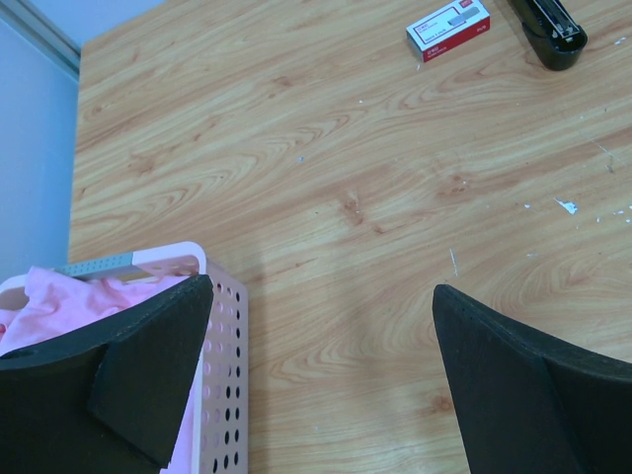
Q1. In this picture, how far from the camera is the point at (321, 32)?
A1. Looks like 43.2 centimetres.

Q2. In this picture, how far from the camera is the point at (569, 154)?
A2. Looks like 30.2 centimetres.

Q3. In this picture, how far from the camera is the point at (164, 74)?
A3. Looks like 49.2 centimetres.

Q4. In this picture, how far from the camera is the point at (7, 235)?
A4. Looks like 41.2 centimetres.

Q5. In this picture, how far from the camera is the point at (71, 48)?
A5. Looks like 57.0 centimetres.

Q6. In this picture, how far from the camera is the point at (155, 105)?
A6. Looks like 47.7 centimetres.

